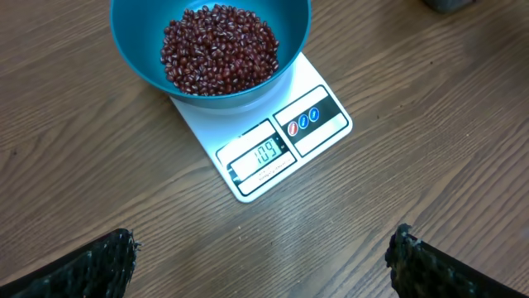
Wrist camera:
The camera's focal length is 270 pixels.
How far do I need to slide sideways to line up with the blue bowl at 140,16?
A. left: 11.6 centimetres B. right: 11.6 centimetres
A. left: 11.6 centimetres

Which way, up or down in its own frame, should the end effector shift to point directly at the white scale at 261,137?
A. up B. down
B. down

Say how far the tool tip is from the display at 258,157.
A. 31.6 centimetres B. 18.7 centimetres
B. 18.7 centimetres

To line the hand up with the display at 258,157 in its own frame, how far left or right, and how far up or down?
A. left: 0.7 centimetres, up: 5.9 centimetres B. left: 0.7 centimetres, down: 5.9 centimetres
B. left: 0.7 centimetres, down: 5.9 centimetres

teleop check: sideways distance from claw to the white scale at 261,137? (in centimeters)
Left: 0.4 centimetres

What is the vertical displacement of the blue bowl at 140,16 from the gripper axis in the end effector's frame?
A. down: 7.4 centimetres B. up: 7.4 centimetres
B. up: 7.4 centimetres

